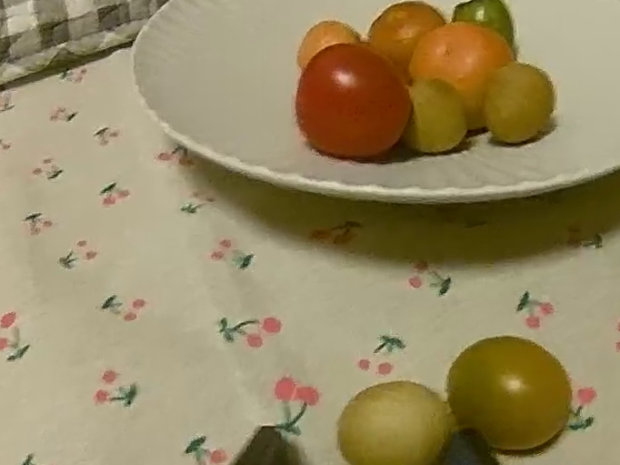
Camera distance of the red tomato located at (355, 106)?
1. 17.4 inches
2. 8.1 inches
2. 8.1 inches
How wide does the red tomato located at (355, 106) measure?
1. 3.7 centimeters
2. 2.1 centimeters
1. 3.7 centimeters
